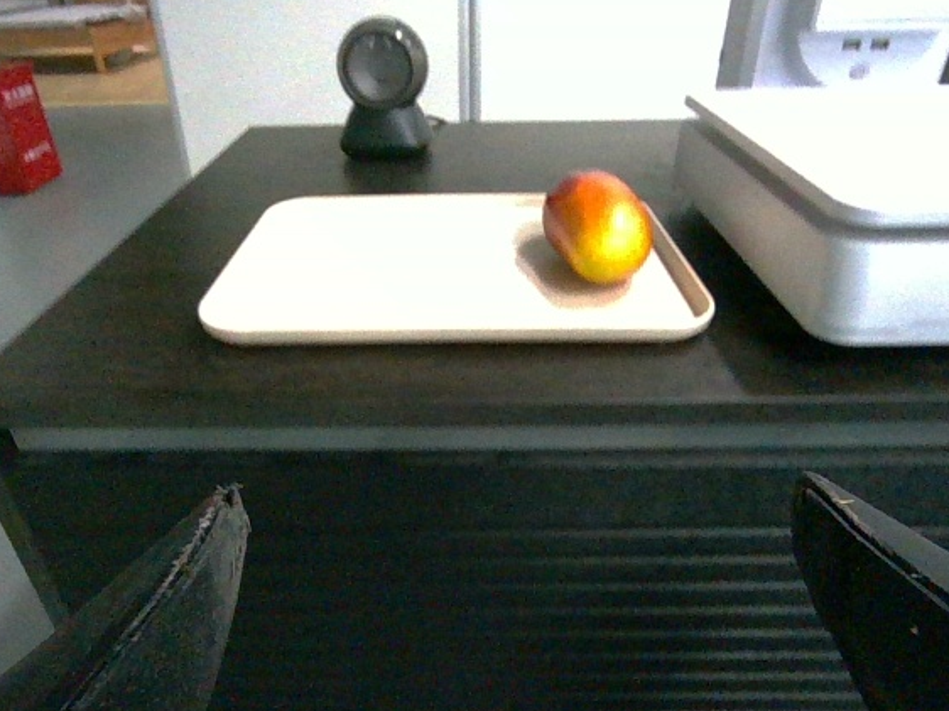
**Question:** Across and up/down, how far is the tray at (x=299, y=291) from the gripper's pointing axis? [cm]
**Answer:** Shift 10.9 cm to the left and 13.0 cm down.

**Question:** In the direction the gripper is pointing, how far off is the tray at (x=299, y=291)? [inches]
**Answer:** It's 13.1 in.

